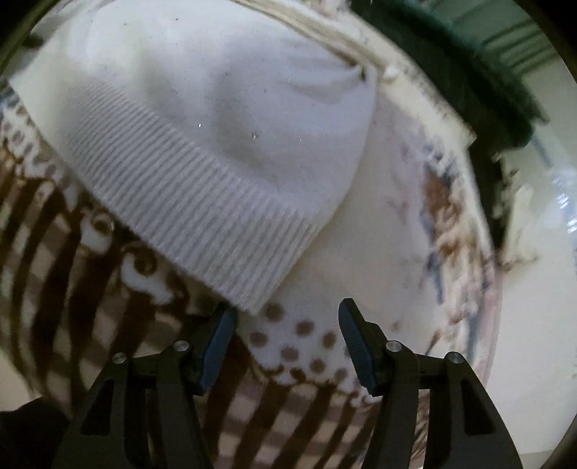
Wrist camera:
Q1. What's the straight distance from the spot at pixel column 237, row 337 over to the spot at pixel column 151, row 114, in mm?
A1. 130 millimeters.

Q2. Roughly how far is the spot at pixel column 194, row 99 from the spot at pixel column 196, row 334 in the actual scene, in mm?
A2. 134 millimeters.

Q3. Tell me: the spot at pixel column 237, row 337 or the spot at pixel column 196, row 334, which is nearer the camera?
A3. The spot at pixel column 196, row 334.

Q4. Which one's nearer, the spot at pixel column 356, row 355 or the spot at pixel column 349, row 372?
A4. The spot at pixel column 356, row 355.

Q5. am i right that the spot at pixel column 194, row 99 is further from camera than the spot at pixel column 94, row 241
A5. Yes.

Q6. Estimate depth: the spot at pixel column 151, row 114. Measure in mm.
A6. 94 millimeters.

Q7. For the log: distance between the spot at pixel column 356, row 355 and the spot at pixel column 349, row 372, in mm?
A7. 62 millimeters.

